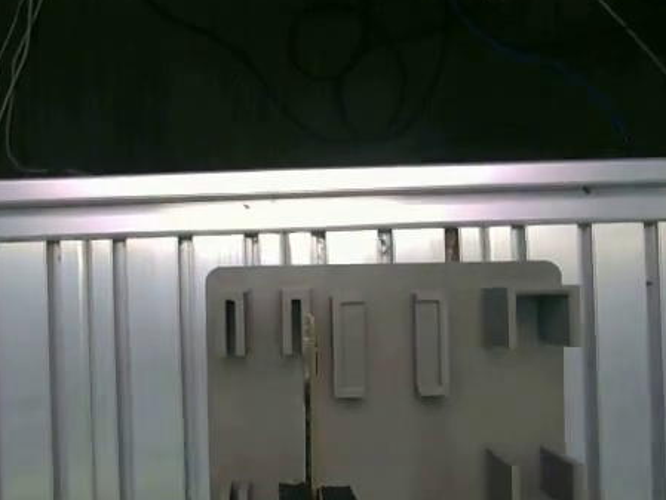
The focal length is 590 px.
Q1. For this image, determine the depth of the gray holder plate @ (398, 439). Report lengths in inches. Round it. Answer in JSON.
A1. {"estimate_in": 13}

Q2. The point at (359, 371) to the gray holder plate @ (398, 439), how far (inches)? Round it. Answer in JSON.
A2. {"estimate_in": 2}

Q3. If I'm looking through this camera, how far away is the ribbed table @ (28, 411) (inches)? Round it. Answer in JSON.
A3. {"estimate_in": 13}

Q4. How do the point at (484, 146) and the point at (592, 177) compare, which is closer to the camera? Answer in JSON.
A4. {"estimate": "point at (592, 177)"}

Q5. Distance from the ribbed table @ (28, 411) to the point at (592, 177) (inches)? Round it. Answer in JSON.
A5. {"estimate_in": 14}

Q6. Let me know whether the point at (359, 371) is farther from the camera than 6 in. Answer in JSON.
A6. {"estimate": true}

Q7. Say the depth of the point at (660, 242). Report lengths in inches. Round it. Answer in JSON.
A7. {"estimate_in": 15}

